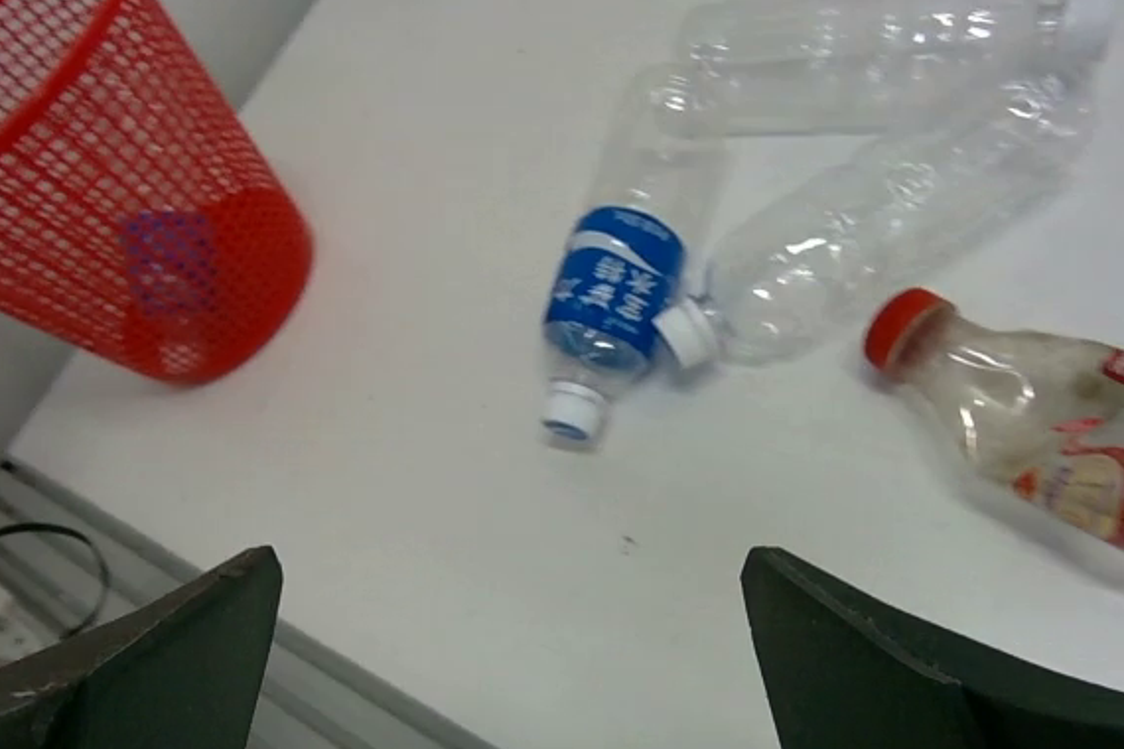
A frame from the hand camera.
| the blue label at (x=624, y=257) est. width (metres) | 0.058 |
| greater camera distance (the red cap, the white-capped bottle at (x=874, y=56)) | white-capped bottle |
